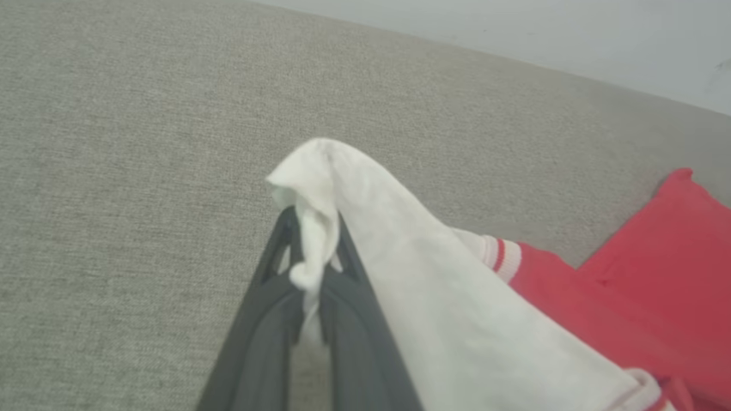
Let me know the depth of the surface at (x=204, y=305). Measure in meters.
0.167 meters
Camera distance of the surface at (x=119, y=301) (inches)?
6.2 inches
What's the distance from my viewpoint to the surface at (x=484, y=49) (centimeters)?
64.4 centimeters
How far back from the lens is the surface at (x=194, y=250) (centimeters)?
18.0 centimeters
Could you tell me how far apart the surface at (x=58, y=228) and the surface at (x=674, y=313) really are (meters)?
0.317 meters
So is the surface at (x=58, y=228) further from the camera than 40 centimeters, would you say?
no
